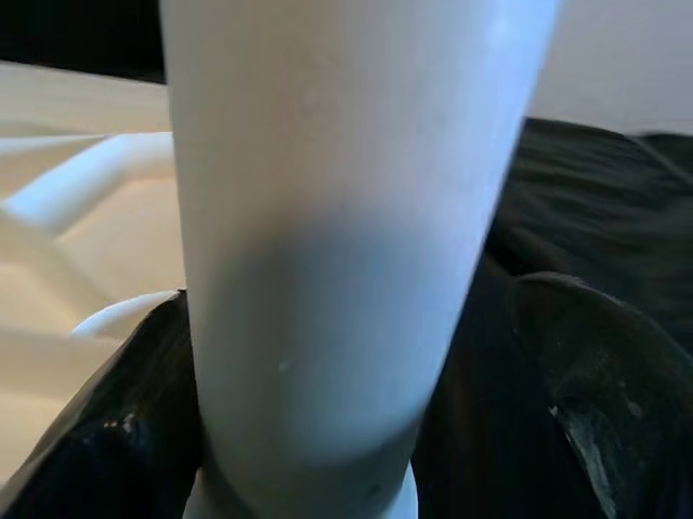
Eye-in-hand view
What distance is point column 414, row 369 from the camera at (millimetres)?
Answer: 56 mm.
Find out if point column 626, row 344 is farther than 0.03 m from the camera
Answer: Yep.
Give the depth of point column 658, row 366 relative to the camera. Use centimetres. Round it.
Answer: 6 cm.
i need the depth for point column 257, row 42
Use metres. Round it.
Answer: 0.04 m.
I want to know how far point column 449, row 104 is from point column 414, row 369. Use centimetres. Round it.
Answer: 3 cm.
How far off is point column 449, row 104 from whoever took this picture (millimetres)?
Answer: 46 mm.
